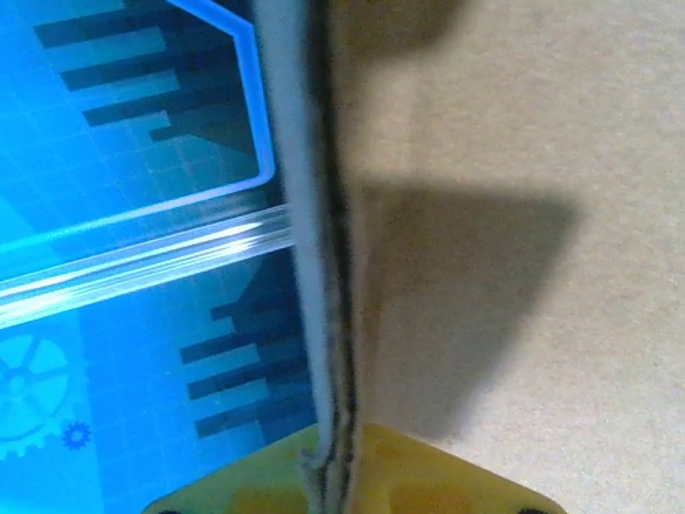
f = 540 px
Question: So how far away from us is the surface at (143,125) in this picture?
A. 2189 mm
B. 487 mm
C. 229 mm
D. 1032 mm
Answer: B

Question: What's the range from the camera to the surface at (159,148)?
A. 1021 mm
B. 3967 mm
C. 2012 mm
D. 518 mm
Answer: D

Question: The surface at (225,184) — depth?
A. 597 mm
B. 935 mm
Answer: A

